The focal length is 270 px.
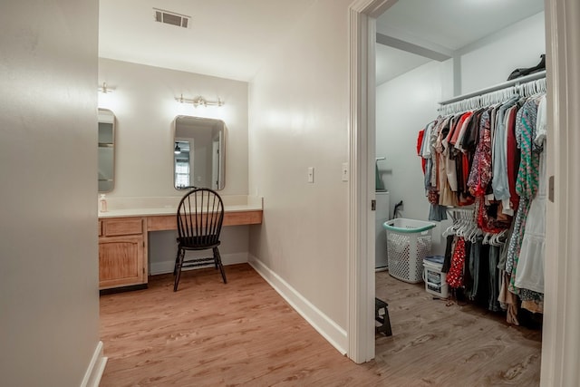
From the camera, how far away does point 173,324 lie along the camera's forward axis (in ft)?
6.32

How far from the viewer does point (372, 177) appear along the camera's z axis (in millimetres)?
1511

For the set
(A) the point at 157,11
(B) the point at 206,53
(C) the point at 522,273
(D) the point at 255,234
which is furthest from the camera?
(D) the point at 255,234

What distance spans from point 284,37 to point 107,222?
2.29m

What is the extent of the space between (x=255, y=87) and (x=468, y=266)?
2.85 meters

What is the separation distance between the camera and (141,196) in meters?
3.02

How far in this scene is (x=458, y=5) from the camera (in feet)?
6.64

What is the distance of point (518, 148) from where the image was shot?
174 centimetres

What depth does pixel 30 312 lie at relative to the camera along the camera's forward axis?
2.52ft

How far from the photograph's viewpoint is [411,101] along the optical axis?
3.12m

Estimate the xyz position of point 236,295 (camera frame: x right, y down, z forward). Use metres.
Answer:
(-0.49, 0.92, 2.44)

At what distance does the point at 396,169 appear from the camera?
3.32 metres

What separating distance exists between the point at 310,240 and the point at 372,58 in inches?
49.4

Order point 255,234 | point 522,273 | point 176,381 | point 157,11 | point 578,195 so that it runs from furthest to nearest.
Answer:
point 255,234 > point 157,11 > point 522,273 > point 176,381 > point 578,195

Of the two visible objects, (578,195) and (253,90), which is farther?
(253,90)

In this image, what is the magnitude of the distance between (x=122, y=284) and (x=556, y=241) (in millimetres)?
2935

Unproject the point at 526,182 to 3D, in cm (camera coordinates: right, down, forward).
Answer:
(146, -7, 167)

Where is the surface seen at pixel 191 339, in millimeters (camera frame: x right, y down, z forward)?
(-635, 943, 1743)

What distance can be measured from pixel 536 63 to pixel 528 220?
134 centimetres

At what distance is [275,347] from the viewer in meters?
1.65

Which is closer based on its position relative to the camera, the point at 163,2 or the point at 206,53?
the point at 163,2

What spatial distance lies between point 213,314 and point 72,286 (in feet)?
3.84

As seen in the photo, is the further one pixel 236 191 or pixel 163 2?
pixel 236 191
